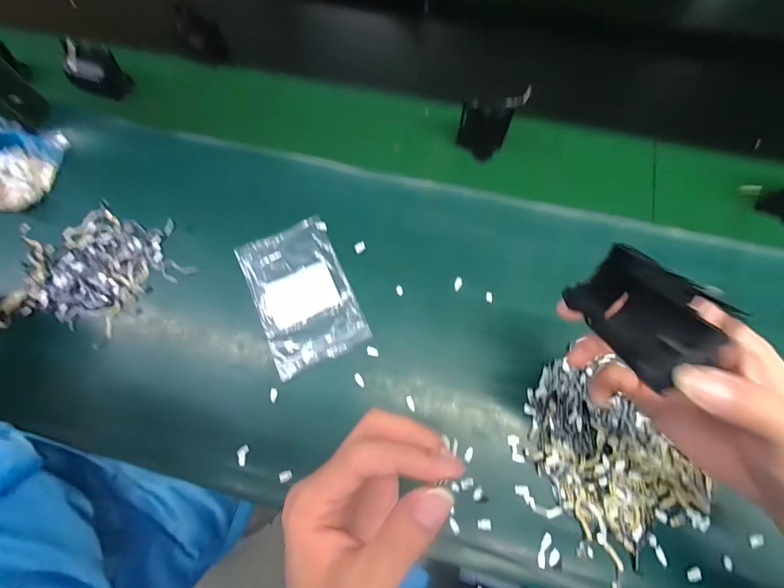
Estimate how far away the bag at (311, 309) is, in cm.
37.0
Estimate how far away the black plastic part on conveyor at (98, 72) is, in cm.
46.2
